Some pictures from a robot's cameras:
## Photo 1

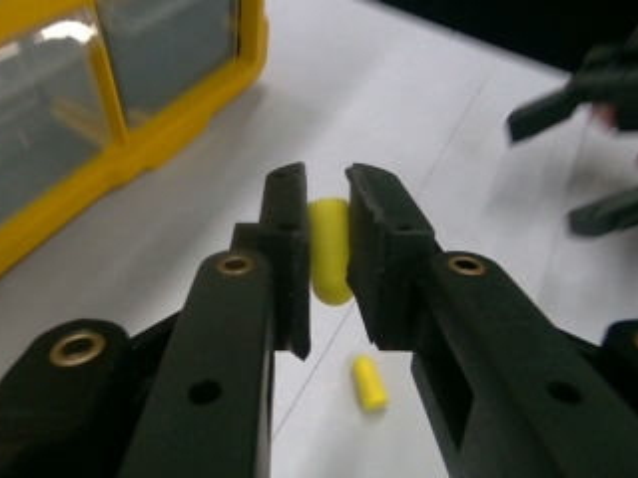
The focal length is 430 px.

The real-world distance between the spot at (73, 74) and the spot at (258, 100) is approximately 15.2 centimeters.
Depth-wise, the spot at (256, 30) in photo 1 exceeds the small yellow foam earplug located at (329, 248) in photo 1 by 21.0 centimeters.
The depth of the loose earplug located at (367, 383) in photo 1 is 20.3 centimeters.
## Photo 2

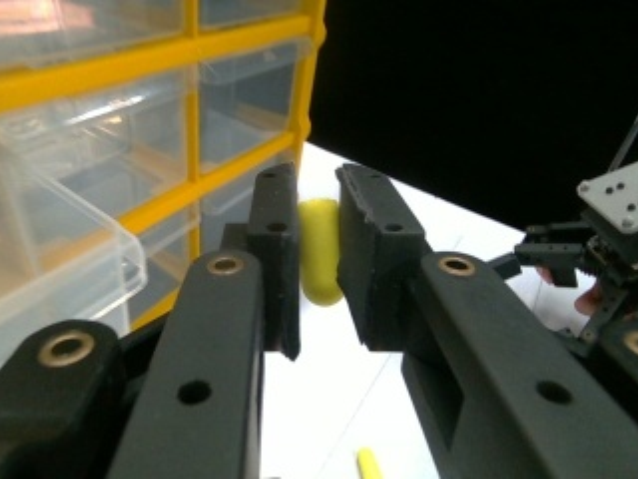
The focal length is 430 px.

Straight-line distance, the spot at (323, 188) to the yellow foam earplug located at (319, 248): 44.8 centimeters.
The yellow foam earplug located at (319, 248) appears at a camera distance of 10.2 centimeters.
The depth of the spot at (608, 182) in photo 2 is 32.5 centimeters.
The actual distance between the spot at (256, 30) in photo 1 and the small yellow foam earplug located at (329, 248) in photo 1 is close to 26.2 centimeters.
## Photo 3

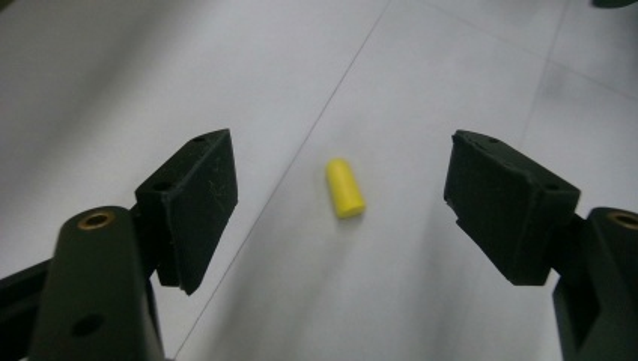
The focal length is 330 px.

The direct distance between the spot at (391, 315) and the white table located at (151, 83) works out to 14.8 centimeters.
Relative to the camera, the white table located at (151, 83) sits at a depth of 15.2 centimeters.
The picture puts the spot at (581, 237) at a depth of 7.2 centimeters.
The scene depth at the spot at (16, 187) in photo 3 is 13.2 centimeters.
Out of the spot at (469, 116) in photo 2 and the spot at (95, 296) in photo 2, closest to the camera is the spot at (95, 296) in photo 2.
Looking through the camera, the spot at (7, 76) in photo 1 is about 16.6 centimeters away.
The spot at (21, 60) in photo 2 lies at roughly 16.8 centimeters from the camera.
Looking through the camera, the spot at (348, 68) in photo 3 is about 16.4 centimeters away.
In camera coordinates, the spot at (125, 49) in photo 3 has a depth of 15.7 centimeters.
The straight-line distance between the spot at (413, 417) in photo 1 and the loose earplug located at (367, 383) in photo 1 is 2.9 centimeters.
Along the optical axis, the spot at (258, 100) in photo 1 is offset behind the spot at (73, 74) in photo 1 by 13.2 centimeters.
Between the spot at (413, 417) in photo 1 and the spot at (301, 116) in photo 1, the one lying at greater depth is the spot at (301, 116) in photo 1.
